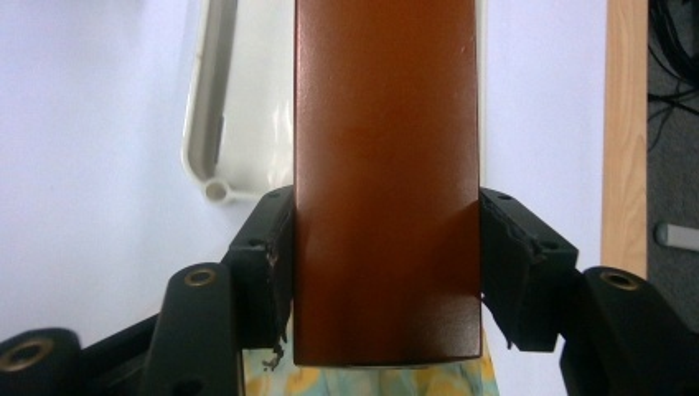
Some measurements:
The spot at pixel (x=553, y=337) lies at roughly 75 mm from the camera.
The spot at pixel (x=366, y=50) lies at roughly 91 mm from the camera.
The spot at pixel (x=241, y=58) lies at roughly 262 mm from the camera.
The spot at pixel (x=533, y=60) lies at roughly 324 mm from the camera.
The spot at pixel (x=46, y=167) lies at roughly 231 mm from the camera.
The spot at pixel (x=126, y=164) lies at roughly 242 mm from the camera.
